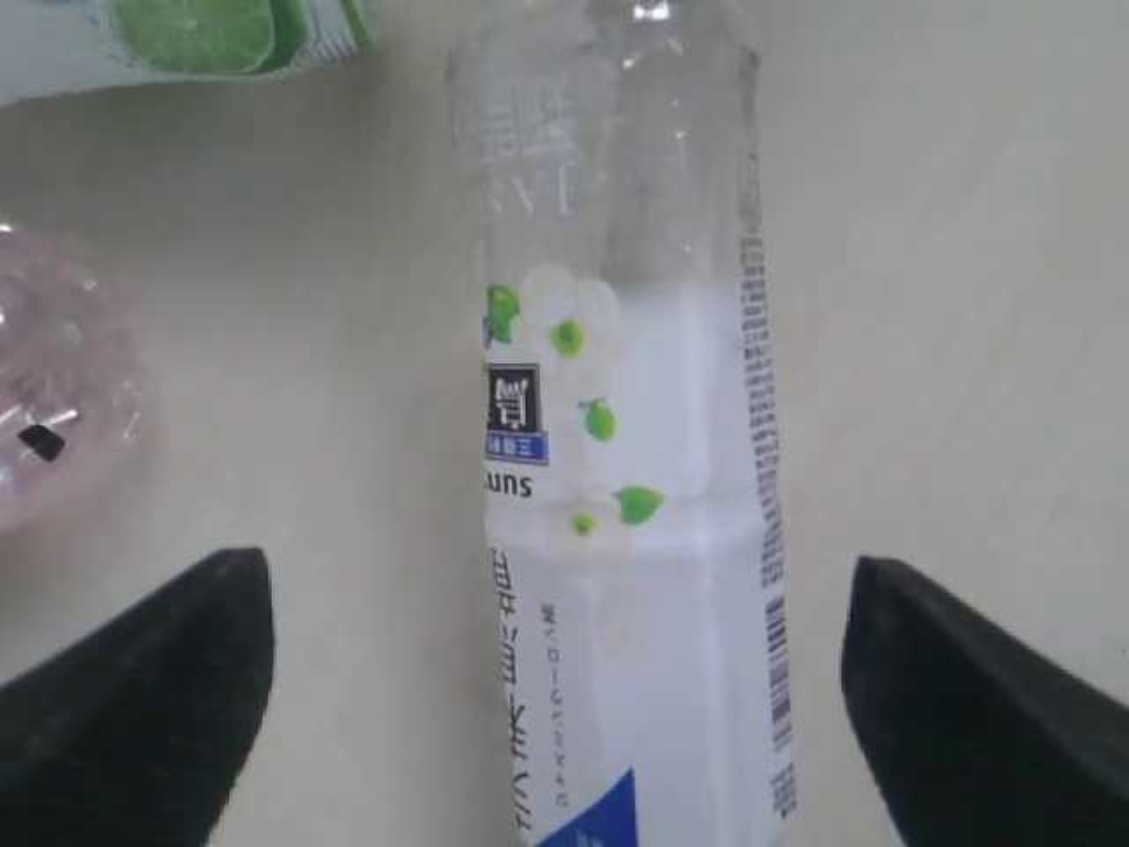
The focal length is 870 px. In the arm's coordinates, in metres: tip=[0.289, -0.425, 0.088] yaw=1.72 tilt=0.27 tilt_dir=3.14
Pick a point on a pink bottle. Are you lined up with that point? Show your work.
Pink bottle: pixel (73, 374)
Spot straight below the gripper: (560, 533)
Offset right in the picture ≈ -0.095 m
Offset up in the picture ≈ 0.028 m
Picture right, in the arm's axes = (cos(yaw), sin(yaw)) = (cos(1.72), sin(1.72)) = (-0.149, 0.989)
Picture up, in the arm's axes = (-sin(yaw), cos(yaw)) = (-0.989, -0.149)
Move = offset right · picture right + offset up · picture up = -0.095 · (-0.149, 0.989) + 0.028 · (-0.989, -0.149) = (-0.014, -0.098) m
Goal = tip + move = (0.289, -0.425) + (-0.014, -0.098) = (0.275, -0.523) m
Distance to move = √((-0.014)² + (-0.098)²) = 0.099 m
Lined up (within 0.02 m)? 0.099 ≥ 0.02, so no
